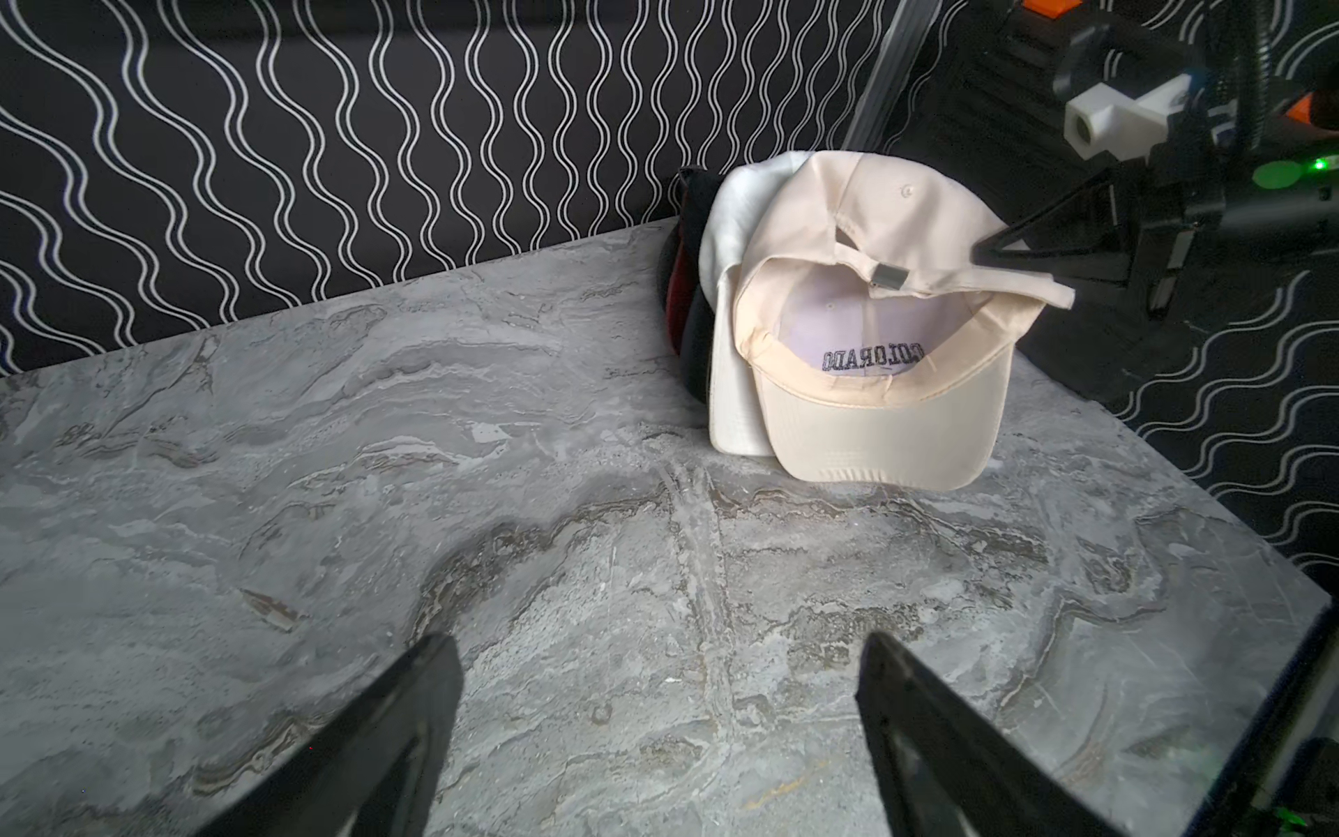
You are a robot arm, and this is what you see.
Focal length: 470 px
how wide would u say the beige cap at [876, 326] is
Round it.
22 cm
I want to know how far the beige cap at [876, 326] is from the camera. Round it.
38 cm
